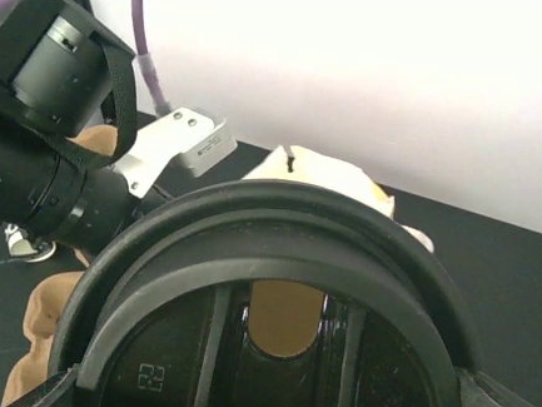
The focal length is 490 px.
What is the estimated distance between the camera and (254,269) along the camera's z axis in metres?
0.079

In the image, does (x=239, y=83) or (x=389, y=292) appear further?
(x=239, y=83)

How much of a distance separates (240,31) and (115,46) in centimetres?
52.5

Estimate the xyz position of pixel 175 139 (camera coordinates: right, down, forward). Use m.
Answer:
(-0.063, -0.042, 0.324)

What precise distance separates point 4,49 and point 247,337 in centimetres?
20.3

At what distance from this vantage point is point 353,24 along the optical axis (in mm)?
644

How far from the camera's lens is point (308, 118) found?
78.2 cm

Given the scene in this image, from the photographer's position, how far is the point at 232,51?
771 millimetres

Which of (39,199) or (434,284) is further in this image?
(39,199)

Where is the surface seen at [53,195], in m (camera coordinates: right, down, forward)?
(-0.123, -0.004, 0.272)

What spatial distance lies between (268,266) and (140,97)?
0.926m

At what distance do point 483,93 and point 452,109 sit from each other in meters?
0.045

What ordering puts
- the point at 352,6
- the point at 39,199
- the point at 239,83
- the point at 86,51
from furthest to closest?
the point at 239,83
the point at 352,6
the point at 39,199
the point at 86,51

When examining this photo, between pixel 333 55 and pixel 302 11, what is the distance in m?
0.072

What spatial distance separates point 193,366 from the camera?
87mm

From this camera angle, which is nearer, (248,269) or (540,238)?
(248,269)

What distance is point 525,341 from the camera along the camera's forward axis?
23.54 inches

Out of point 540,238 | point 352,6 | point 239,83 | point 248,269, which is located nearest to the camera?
point 248,269

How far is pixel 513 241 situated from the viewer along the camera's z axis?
708 millimetres

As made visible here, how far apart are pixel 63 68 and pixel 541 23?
1.681ft

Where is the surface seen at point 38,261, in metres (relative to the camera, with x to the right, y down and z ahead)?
(-0.344, 0.085, 0.706)

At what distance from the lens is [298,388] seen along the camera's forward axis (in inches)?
3.62

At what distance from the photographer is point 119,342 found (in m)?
0.082
